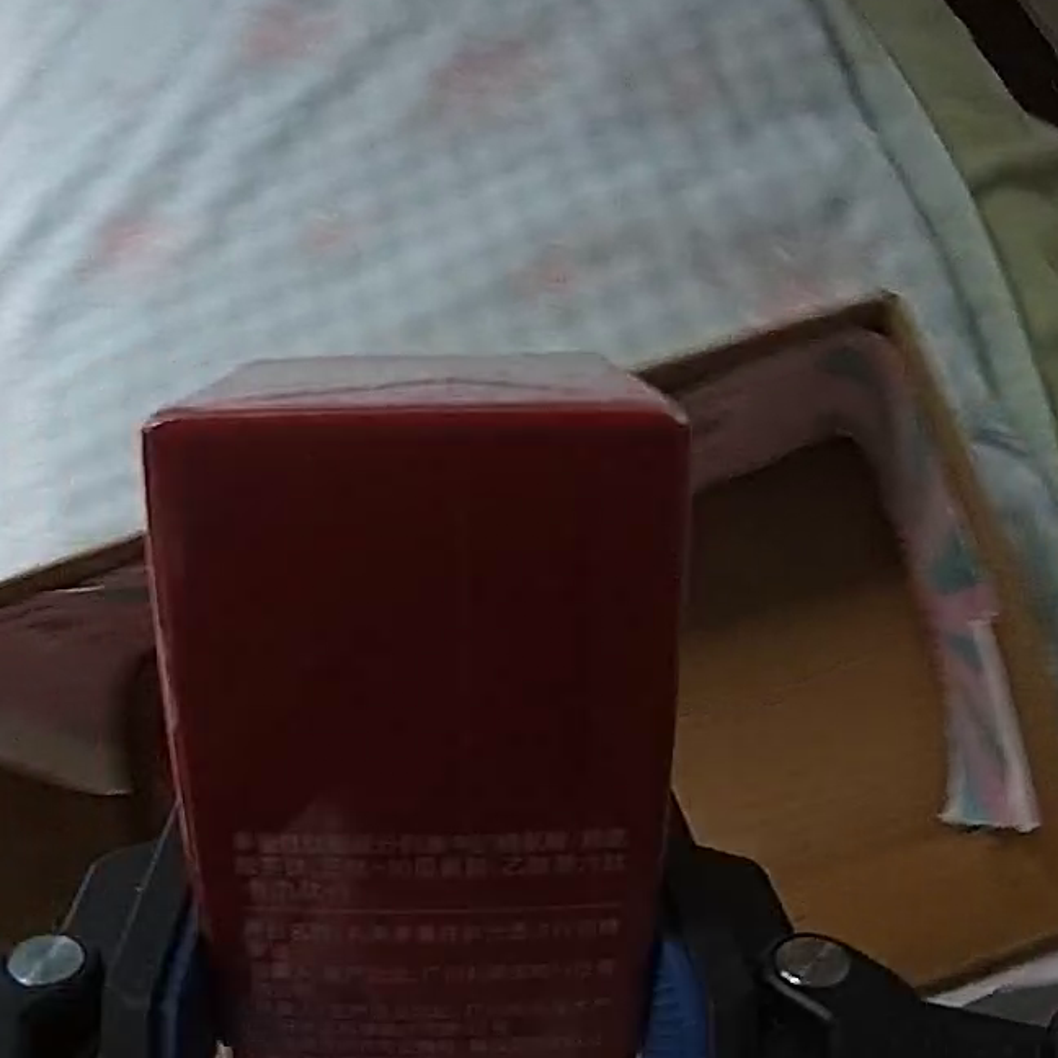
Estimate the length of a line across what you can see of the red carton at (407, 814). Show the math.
Physical span ≈ 4.2 cm
Endpoints: (179, 816), (671, 812)
Apparent span = √((671 - 179)² + (816 - 812)²) = 492 px
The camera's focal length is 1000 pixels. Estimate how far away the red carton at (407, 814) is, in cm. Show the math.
Distance from the camera = focal length · physical span / apparent span = 1000 · 4.2 / 492 = 8.5 cm
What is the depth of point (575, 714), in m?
0.078
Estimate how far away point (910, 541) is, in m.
0.279
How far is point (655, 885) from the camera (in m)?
0.082
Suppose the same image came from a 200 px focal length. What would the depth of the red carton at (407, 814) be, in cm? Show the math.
Distance from the camera = focal length · physical span / apparent span = 200 · 4.2 / 492 = 1.7 cm
